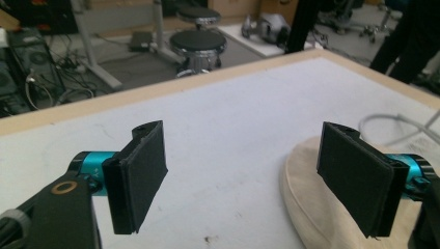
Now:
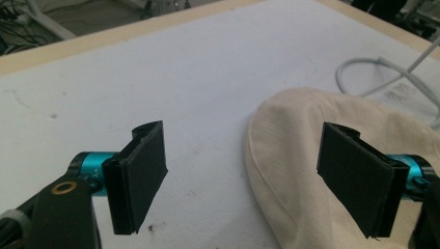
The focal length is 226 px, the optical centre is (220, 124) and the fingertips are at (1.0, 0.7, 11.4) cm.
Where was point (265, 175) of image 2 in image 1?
[301, 203]
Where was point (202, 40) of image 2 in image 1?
[242, 94]
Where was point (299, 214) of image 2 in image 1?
[332, 234]
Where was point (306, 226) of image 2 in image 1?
[339, 242]
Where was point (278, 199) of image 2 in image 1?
[313, 223]
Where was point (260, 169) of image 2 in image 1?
[297, 198]
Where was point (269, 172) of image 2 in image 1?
[304, 201]
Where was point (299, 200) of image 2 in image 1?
[331, 222]
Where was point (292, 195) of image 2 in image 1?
[325, 219]
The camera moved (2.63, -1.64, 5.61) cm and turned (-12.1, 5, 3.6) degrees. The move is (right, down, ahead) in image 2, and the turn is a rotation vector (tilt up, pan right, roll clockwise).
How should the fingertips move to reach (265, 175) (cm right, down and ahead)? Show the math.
Same point in image 1: (301, 203)
Lens distortion: small
Corrected for the turn = (301, 203) rotated by (12.1, -5, -3.6) degrees = (279, 147)
Disparity in y = 147 - 175 = -28 px
Pixels from centre = 147 - 124 = 23 px
Depth = (focal length * move down - pixels from centre * move ahead) / disparity = (226 * (-1.64) - 23 * 5.61) / (-28) = (-370.64 - 129.03) / (-28) = -499.67 / (-28) = 17.8 cm
Right of the camera = (x - centre x) * depth / focal length = (265 - 220) * 17.8 / 226 = 3.5 cm
Down from the camera = (y - centre y) * depth / focal length = (175 - 124) * 17.8 / 226 = 4.0 cm
From the fingertips = (right, down, depth) - fingertips = (3.5, 4.0, 17.8) - (1.0, 0.7, 11.4) = (2.5, 3.3, 6.4) cm
If I closed now, would that point be between the fingertips? no
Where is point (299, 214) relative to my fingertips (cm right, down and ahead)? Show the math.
Same point in image 1: (332, 234)
Lens distortion: small
Corrected for the turn = (332, 234) rotated by (12.1, -5, -3.6) degrees = (306, 171)
Disparity in y = 171 - 214 = -43 px
Pixels from centre = 171 - 124 = 47 px
Depth = (focal length * move down - pixels from centre * move ahead) / disparity = (226 * (-1.64) - 47 * 5.61) / (-43) = (-370.64 - 263.67) / (-43) = -634.31 / (-43) = 14.8 cm
Right of the camera = (x - centre x) * depth / focal length = (299 - 220) * 14.8 / 226 = 5.2 cm
Down from the camera = (y - centre y) * depth / focal length = (214 - 124) * 14.8 / 226 = 5.9 cm
From the fingertips = (right, down, depth) - fingertips = (5.2, 5.9, 14.8) - (1.0, 0.7, 11.4) = (4.2, 5.2, 3.4) cm
If I closed now, would that point be between the fingertips? no
